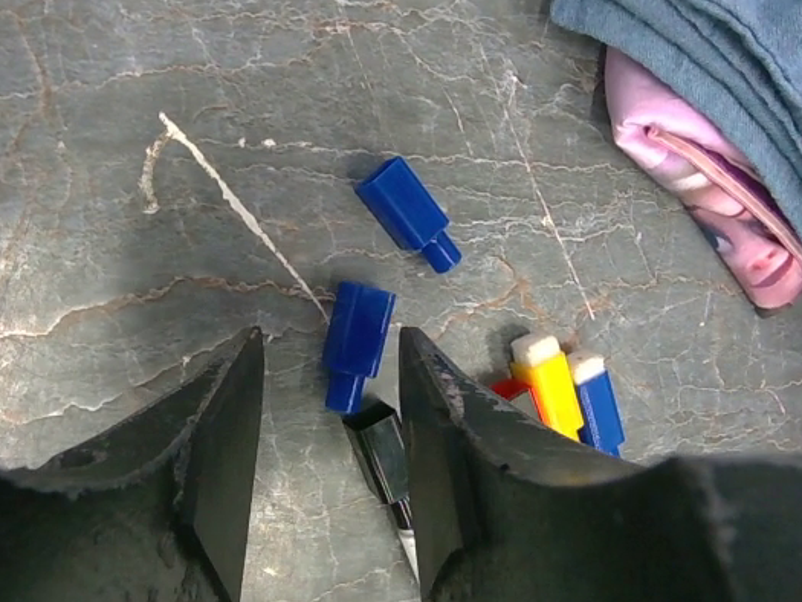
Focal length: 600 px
How far do the arm's fingertips sit from the black cap at column 379, row 453, in millimetres? A rough figure will do. Answer in JSON.
Answer:
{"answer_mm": 33}
